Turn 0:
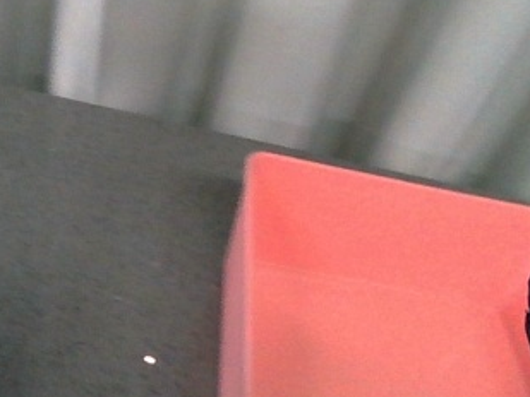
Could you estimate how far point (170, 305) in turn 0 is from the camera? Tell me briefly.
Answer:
About 51.5 cm from the camera.
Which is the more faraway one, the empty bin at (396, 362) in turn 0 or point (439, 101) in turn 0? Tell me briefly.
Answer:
It's point (439, 101) in turn 0.
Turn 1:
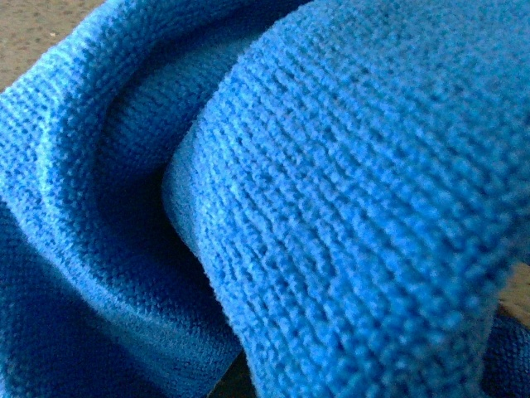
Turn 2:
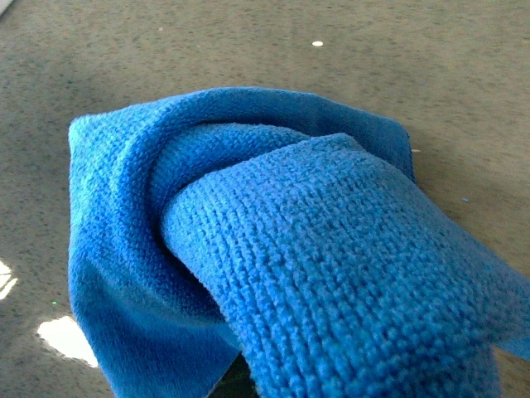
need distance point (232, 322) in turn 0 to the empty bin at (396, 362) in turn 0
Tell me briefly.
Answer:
I'd say 14.3 cm.
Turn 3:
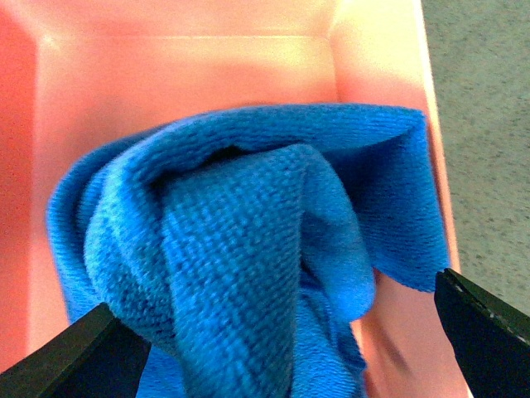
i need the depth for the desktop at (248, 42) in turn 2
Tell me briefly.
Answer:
I'd say 31.9 cm.
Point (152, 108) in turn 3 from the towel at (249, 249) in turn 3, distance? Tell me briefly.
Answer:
About 19.8 cm apart.
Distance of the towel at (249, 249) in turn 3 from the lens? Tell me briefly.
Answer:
It's 6.6 cm away.
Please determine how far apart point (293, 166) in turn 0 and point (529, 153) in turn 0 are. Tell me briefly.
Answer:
Approximately 32.7 cm.
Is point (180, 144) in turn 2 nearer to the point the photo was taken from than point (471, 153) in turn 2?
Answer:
Yes.
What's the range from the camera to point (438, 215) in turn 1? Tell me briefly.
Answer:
Around 5.0 cm.
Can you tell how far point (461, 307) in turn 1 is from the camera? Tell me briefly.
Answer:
Estimated at 4.8 cm.
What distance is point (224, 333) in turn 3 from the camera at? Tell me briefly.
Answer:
Estimated at 6.4 cm.
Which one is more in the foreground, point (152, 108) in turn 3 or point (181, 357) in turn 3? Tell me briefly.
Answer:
Point (181, 357) in turn 3, by the look of it.
